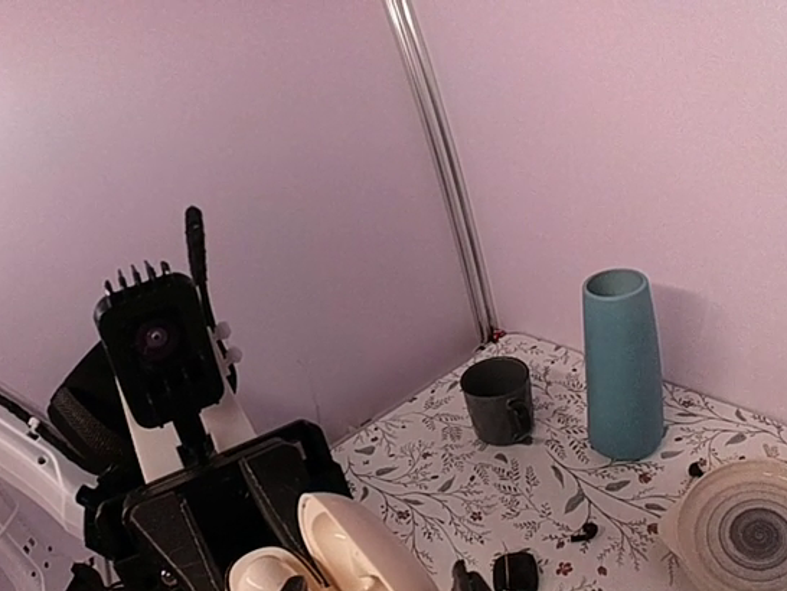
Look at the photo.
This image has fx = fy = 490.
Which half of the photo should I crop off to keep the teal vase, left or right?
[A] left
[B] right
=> A
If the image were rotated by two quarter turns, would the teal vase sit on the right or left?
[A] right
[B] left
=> B
